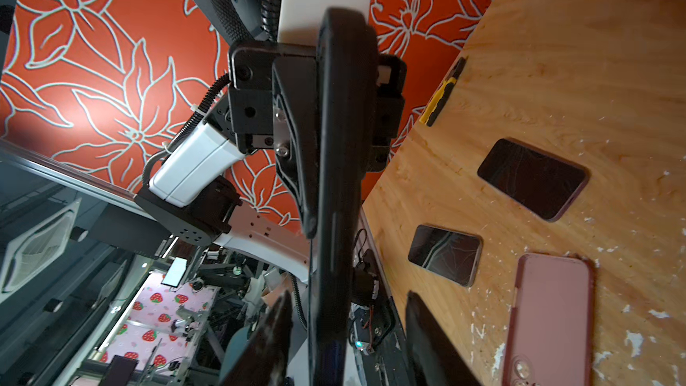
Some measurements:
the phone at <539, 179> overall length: 14cm
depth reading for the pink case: 27cm
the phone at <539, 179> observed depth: 36cm
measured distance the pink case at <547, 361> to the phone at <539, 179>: 20cm
